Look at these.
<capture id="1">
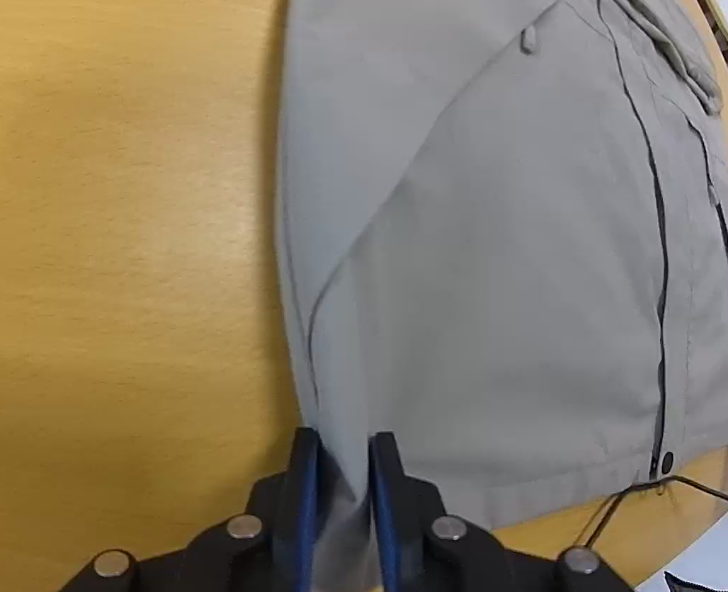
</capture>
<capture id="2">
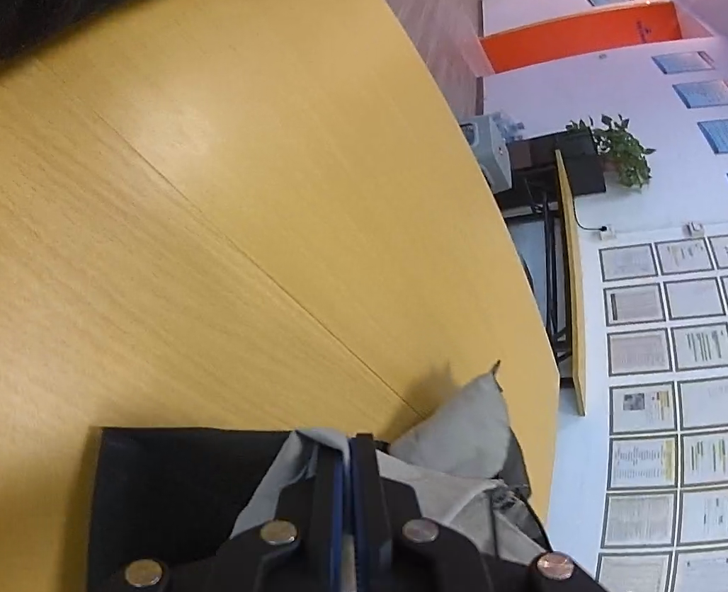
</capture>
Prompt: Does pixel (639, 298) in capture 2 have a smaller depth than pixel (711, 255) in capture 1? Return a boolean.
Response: False

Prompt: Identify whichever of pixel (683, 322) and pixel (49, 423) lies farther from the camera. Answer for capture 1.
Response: Pixel (683, 322)

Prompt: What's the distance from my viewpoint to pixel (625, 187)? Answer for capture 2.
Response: 89.7 inches

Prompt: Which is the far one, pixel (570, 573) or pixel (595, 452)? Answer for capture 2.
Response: Pixel (595, 452)

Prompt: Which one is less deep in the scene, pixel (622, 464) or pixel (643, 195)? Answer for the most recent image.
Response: Pixel (622, 464)

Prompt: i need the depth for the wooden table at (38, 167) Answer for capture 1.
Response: 3.8 inches

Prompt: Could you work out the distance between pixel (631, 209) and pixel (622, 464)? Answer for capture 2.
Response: 57.6 inches

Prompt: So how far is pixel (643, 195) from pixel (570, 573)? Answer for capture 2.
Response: 109.0 inches

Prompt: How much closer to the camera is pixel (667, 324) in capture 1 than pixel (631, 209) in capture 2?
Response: 77.9 inches

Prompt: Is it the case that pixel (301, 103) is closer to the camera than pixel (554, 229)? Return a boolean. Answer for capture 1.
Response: True

